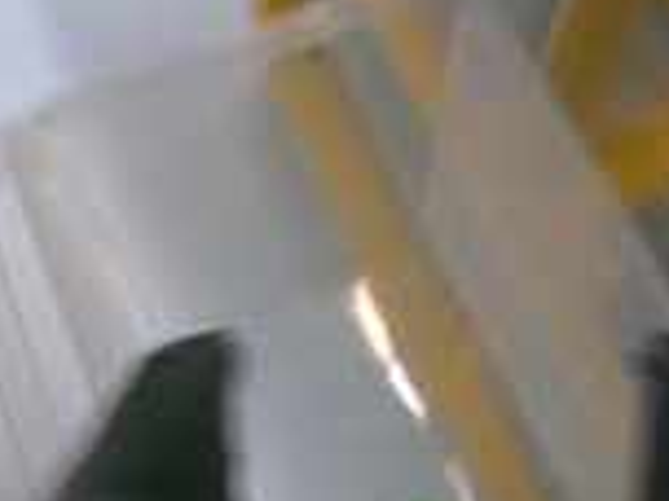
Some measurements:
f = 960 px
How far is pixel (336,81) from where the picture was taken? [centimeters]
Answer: 32.6 cm
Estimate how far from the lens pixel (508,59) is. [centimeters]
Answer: 13.7 cm
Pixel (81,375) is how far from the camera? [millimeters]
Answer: 316 mm
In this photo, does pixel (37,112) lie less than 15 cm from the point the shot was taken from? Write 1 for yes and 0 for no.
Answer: 0
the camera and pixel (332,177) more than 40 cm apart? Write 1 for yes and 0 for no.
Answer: 0
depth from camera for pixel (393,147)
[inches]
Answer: 12.4 in
